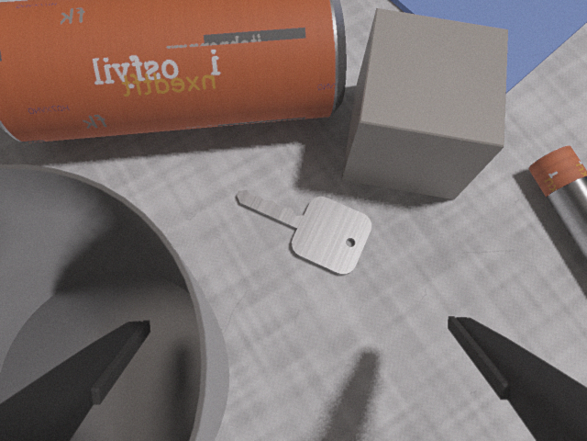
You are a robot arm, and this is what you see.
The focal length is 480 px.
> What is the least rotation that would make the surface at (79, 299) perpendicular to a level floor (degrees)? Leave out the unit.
90
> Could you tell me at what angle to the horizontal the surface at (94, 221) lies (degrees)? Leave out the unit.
88
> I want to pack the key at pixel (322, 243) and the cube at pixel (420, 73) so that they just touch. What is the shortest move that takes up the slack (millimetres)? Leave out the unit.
11
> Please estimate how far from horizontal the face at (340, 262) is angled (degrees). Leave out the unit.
0
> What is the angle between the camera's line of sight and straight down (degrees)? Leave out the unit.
19
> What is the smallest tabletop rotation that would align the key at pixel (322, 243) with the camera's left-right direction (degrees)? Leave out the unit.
25
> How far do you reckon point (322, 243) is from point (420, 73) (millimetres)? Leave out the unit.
75
